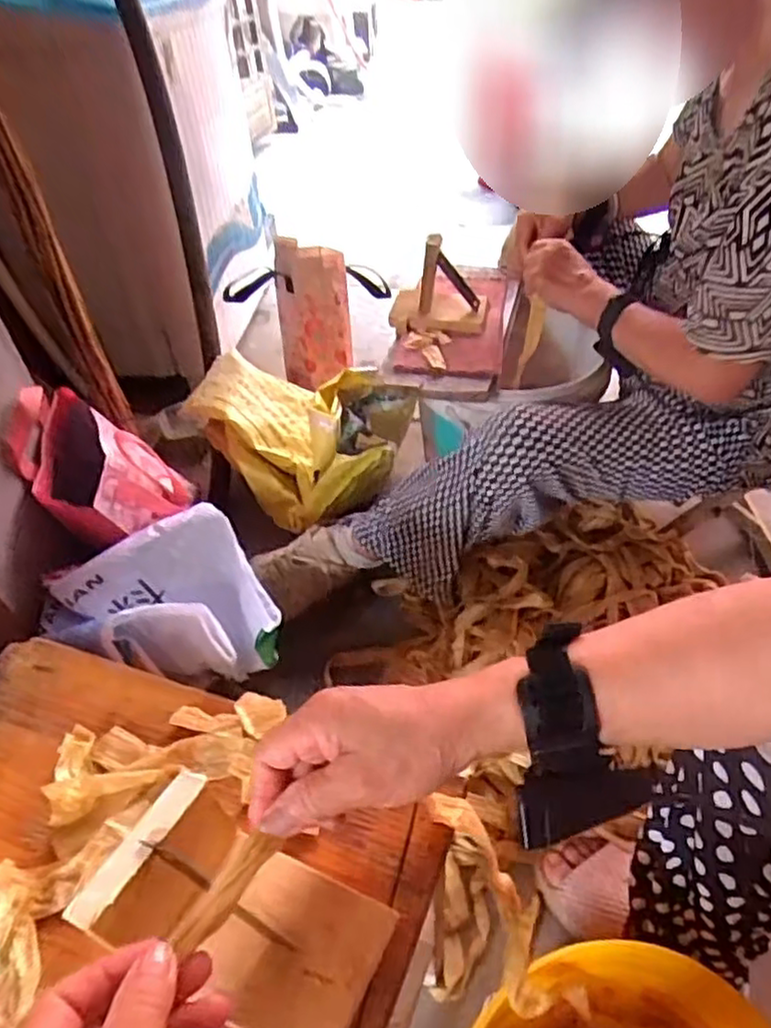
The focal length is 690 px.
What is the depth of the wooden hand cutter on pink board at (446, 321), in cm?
101.0
